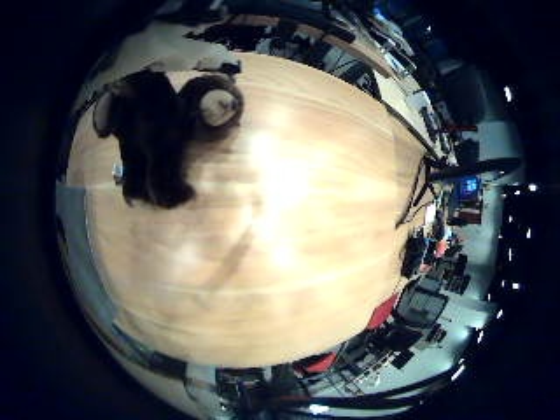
measured depth of the spot at (338, 268): 8.9 inches.
measured depth of the spot at (245, 130): 6.8 inches.
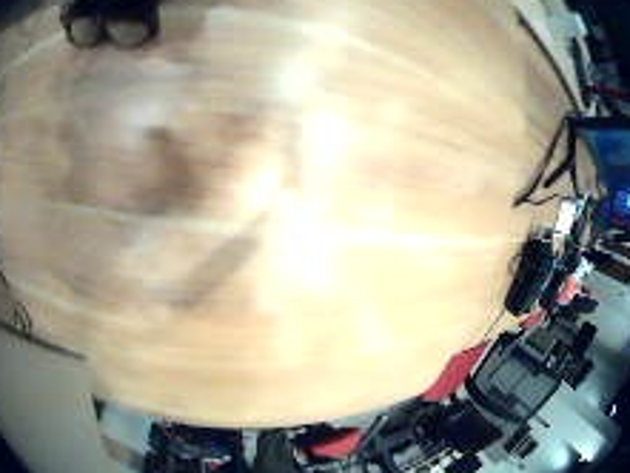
measured depth of the spot at (494, 272): 13.5 inches.
measured depth of the spot at (357, 141): 6.0 inches.
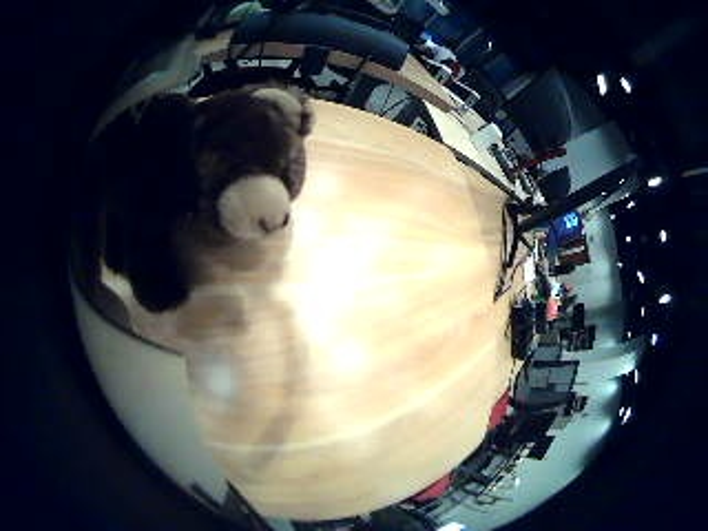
measured depth of the spot at (514, 235): 21.0 inches.
measured depth of the spot at (326, 332): 5.3 inches.
